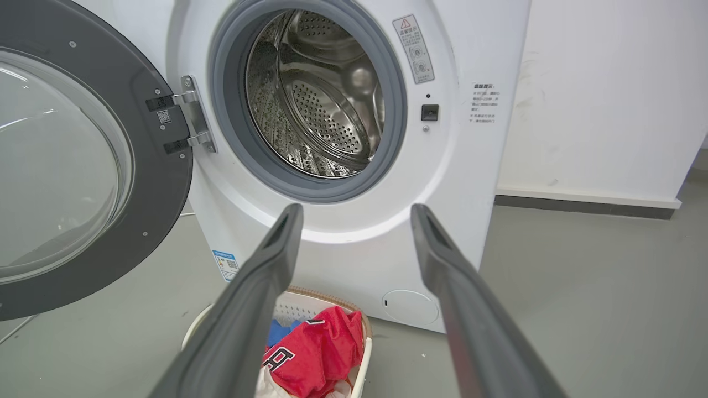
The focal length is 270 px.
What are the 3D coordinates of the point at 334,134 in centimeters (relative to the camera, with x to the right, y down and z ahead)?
(-4.9, -18.8, 84.3)

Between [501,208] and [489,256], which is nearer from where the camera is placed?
[489,256]

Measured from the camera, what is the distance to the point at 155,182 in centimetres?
47.3

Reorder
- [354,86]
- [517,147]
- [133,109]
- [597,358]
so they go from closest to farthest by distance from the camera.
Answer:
1. [133,109]
2. [597,358]
3. [354,86]
4. [517,147]

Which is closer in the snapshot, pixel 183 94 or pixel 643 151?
pixel 183 94

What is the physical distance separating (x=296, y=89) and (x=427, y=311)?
0.68 metres

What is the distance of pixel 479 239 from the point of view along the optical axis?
1.416 feet

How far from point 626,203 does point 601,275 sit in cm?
36.3

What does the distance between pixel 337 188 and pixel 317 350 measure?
27.7cm

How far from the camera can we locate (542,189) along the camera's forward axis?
958mm

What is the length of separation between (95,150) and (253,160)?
23.5 centimetres

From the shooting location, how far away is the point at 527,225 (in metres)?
0.91

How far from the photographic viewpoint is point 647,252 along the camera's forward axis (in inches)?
29.45

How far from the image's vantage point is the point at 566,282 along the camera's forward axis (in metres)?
0.70

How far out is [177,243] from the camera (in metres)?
1.01

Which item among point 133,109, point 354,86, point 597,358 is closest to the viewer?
point 133,109

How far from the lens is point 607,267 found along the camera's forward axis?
0.72m

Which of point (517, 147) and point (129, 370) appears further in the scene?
point (517, 147)

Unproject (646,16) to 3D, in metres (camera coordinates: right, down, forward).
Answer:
(0.749, -0.454, 0.640)

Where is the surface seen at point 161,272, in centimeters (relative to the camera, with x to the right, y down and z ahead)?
(-61.0, 24.8, 87.6)

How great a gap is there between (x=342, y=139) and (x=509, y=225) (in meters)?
0.63

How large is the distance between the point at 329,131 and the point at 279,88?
19.2 centimetres

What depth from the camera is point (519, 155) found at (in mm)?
926
